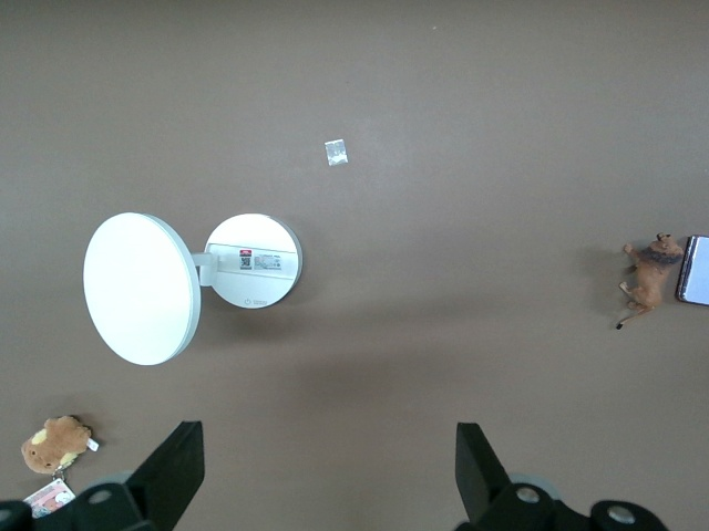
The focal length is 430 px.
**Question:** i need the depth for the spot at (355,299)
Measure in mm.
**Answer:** 563 millimetres.

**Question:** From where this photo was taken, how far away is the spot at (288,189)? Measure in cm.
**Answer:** The depth is 54.8 centimetres.

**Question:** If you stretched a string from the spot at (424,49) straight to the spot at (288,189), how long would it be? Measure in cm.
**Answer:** My estimate is 24.2 centimetres.

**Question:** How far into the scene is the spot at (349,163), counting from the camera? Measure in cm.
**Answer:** Approximately 54.4 centimetres.

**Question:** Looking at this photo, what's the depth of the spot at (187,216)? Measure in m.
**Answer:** It's 0.553 metres away.

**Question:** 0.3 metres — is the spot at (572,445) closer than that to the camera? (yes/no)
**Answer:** no

